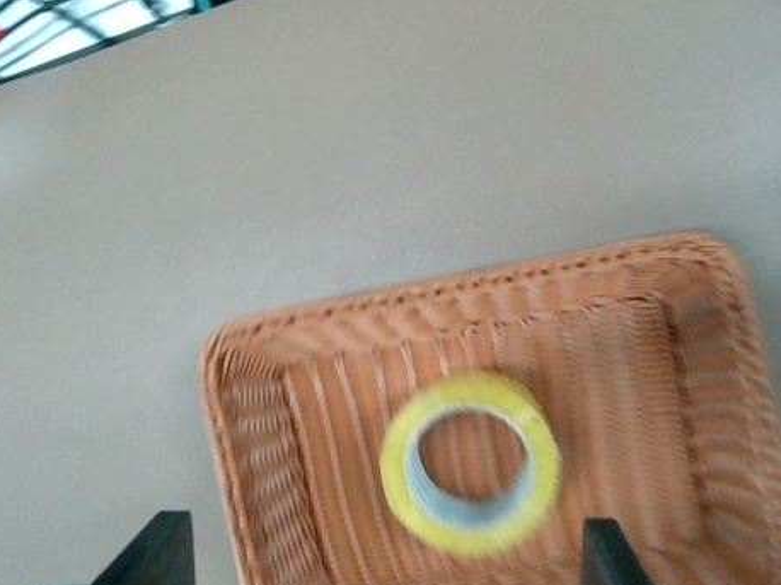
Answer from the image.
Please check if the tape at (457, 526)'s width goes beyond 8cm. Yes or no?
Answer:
Yes.
